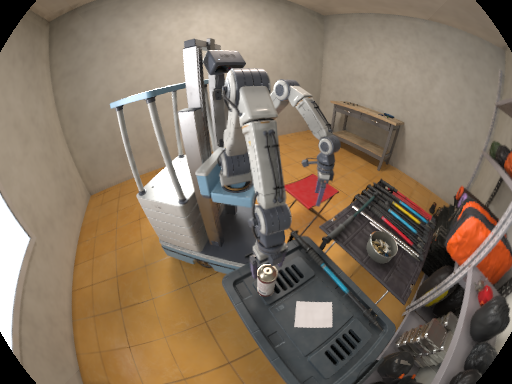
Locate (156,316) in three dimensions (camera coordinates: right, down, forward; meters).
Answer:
(-0.656, 0.821, 0.823)

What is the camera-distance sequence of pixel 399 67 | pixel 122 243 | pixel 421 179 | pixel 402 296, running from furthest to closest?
pixel 421 179, pixel 399 67, pixel 122 243, pixel 402 296

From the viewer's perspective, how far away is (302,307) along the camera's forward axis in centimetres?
56.4

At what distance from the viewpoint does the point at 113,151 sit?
179.1 centimetres

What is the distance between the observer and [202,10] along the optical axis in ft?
4.406

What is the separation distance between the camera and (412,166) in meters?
2.092

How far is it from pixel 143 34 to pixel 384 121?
11.157 ft

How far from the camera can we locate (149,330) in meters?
0.732

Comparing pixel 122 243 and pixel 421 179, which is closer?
pixel 122 243

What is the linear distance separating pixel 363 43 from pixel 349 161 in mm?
2237

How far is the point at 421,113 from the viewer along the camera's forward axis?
163.8 cm

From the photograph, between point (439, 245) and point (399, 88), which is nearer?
point (439, 245)

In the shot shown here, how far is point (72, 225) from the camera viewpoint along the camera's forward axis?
1.163 m

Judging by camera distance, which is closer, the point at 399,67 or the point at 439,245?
the point at 439,245

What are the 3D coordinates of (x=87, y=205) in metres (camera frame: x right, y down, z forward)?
(-2.357, 0.189, 1.648)

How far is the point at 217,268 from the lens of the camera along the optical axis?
106.6 cm

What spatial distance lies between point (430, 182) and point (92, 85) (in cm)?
500.4

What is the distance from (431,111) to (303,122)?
8.350 feet

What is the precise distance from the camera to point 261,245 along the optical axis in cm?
39.8

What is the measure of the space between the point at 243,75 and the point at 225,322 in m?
1.179

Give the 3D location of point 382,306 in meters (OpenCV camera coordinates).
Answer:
(0.894, 0.809, 0.825)

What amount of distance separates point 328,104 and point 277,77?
1328 mm

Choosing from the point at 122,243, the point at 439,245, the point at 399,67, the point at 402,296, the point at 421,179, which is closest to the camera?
the point at 402,296
